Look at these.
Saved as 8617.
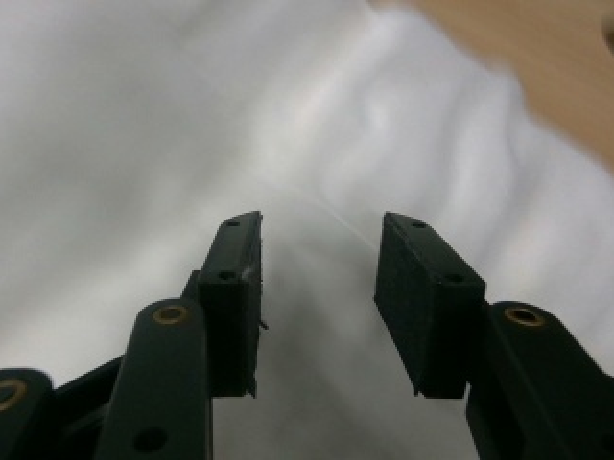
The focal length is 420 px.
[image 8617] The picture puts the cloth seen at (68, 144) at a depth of 17.1 cm.
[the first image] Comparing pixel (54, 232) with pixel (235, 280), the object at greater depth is pixel (54, 232).
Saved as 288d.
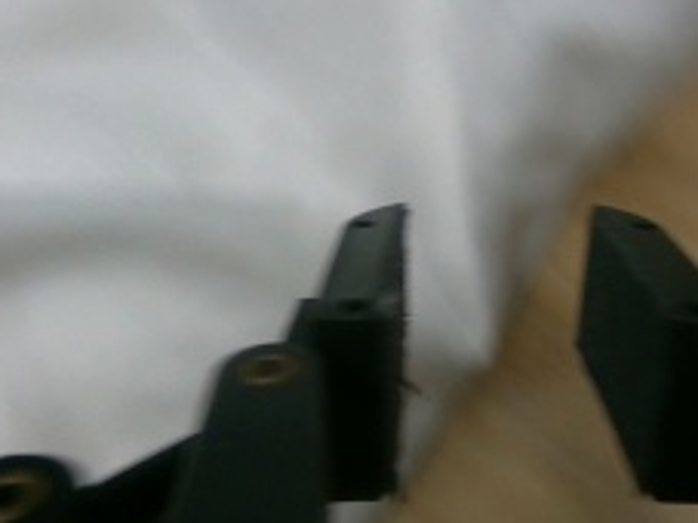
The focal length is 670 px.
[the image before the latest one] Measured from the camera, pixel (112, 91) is 18.7 cm away.
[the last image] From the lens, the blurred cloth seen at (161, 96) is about 18.9 cm away.
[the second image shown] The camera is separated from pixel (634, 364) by 7.9 cm.
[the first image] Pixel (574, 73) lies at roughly 23.4 cm from the camera.
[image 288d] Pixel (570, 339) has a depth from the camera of 17.0 cm.
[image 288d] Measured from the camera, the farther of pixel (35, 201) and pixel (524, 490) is pixel (35, 201).
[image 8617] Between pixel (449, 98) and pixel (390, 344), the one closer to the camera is pixel (390, 344).
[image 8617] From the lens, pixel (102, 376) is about 6.5 cm away.
